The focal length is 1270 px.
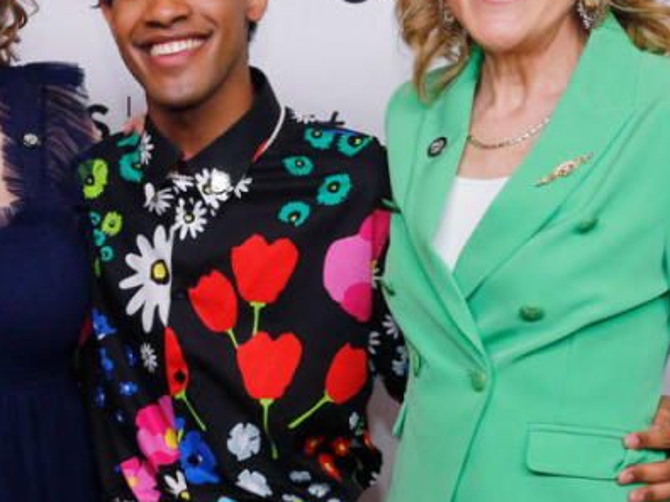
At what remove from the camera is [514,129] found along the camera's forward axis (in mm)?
1432

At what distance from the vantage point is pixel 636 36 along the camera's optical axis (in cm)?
145

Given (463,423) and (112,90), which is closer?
(463,423)

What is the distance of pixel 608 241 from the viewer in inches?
50.6

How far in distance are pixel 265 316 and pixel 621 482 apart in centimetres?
47

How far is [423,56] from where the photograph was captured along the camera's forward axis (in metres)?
1.57

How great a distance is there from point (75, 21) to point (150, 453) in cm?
104

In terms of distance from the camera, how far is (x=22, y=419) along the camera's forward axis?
1.55 metres

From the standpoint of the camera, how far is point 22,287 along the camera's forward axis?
5.04 feet

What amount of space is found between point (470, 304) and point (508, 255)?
69mm

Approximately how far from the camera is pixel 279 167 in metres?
1.58

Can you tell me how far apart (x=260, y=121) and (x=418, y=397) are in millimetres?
418

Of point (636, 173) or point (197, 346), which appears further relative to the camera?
point (197, 346)

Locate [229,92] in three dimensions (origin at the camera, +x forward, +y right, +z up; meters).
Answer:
(1.60, -0.13, 0.20)

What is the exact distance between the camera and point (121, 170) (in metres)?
1.64

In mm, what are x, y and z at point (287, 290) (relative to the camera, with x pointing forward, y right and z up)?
(1547, -59, -49)

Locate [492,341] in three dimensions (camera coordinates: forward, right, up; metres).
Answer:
(1.34, 0.16, -0.10)

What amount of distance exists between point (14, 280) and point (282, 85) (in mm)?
872

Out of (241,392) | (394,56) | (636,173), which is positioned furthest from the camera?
(394,56)

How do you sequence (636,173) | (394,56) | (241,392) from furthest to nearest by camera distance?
(394,56)
(241,392)
(636,173)

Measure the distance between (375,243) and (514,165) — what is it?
0.25 metres

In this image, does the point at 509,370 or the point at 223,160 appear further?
the point at 223,160

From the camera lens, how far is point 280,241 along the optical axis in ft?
5.08
